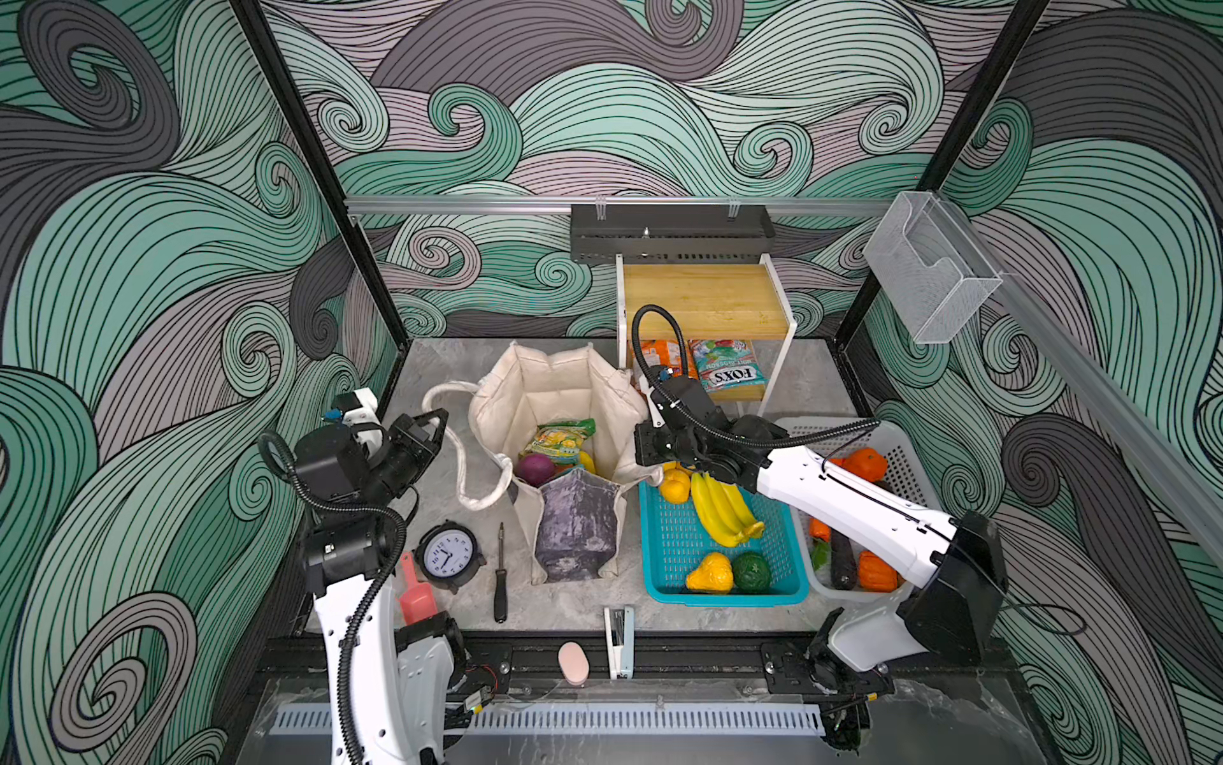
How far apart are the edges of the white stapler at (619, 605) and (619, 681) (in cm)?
10.8
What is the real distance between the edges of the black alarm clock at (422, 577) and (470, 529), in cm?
10.9
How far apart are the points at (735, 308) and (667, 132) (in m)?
0.36
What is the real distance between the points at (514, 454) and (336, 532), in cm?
45.2
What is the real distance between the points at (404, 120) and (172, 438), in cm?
63.4
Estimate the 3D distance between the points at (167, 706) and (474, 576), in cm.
41.7
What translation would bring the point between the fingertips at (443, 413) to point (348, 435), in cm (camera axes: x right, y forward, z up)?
-3.9, -19.2, -1.0
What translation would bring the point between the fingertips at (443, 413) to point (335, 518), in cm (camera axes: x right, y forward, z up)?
-5.3, -19.1, -10.0
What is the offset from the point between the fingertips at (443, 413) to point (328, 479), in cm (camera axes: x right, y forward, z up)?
-4.6, -21.5, -5.2
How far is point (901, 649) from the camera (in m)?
0.54
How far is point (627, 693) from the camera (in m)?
0.73
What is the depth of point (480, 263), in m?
1.10
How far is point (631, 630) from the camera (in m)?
0.77
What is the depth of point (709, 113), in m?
0.84
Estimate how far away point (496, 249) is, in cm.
107.7
